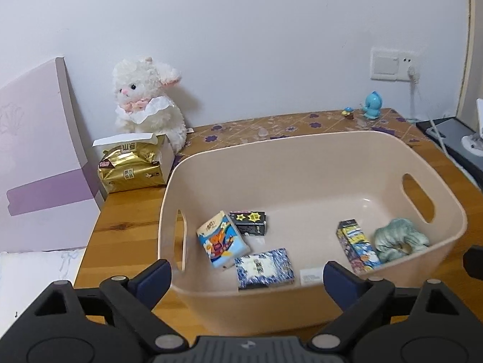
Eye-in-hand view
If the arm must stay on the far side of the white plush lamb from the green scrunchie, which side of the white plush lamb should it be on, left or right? left
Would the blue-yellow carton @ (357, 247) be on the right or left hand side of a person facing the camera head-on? left
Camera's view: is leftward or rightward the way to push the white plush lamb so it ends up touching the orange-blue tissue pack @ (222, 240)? rightward
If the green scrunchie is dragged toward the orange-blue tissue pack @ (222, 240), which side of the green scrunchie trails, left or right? right
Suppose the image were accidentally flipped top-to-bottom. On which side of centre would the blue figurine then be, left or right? right
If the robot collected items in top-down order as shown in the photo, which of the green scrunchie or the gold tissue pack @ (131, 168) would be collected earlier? the gold tissue pack
